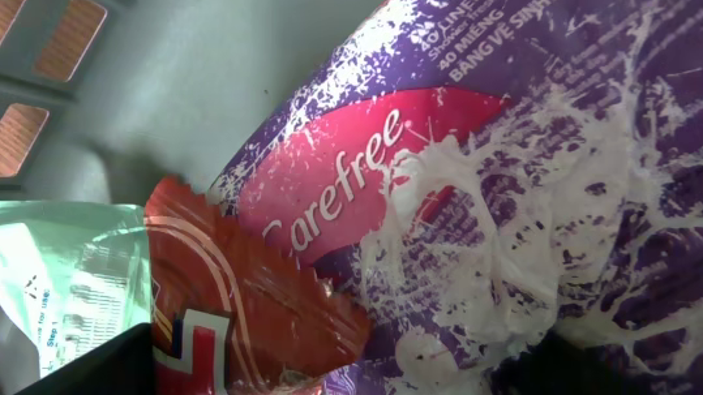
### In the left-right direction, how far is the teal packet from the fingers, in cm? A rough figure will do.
7 left

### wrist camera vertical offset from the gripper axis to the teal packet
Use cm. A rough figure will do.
1 up

